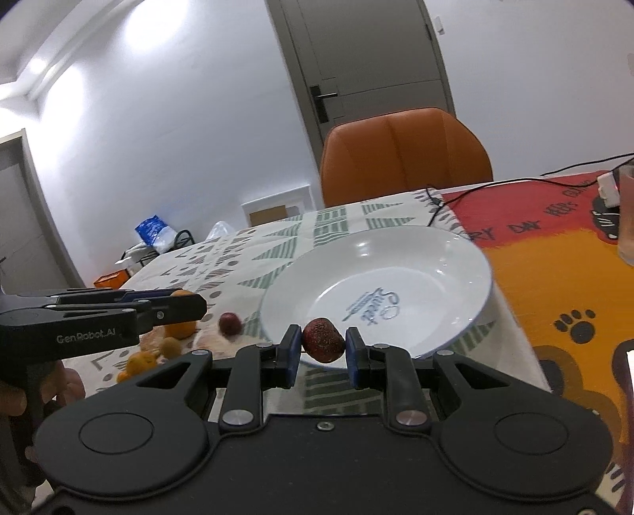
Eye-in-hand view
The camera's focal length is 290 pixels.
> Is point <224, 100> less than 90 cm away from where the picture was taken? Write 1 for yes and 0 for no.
0
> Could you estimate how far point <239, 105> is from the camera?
Around 153.8 cm.
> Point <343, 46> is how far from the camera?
Around 133.7 cm.
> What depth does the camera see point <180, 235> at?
Around 185.7 cm.
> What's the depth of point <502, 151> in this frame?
Around 106.4 cm.
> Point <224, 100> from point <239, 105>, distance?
Around 11.3 cm.
